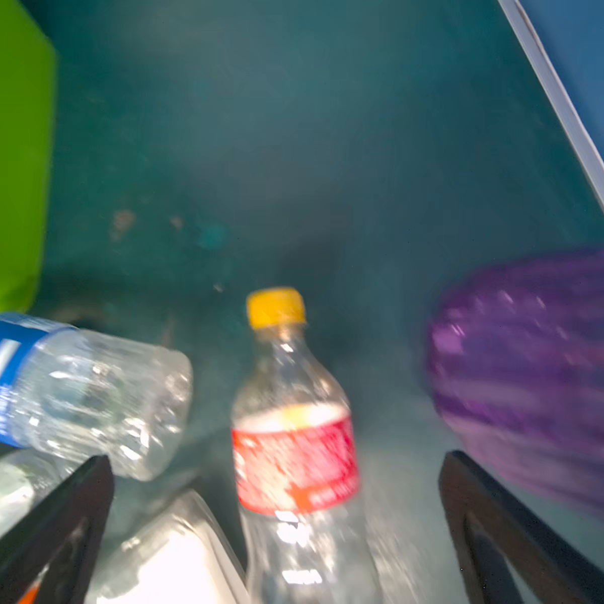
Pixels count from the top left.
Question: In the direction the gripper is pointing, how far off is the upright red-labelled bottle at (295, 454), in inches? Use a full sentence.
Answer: In the pointing direction, the distance still to close between the jaws and the upright red-labelled bottle at (295, 454) is 1.1in.

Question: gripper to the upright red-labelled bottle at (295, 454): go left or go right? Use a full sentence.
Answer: To grasp the upright red-labelled bottle at (295, 454), the jaws have to slide right.

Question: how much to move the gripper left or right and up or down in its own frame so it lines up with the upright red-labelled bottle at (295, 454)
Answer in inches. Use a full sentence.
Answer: The sideways and vertical offset from the gripper's axis to the upright red-labelled bottle at (295, 454) is 0.5in to the right and 1.2in down.

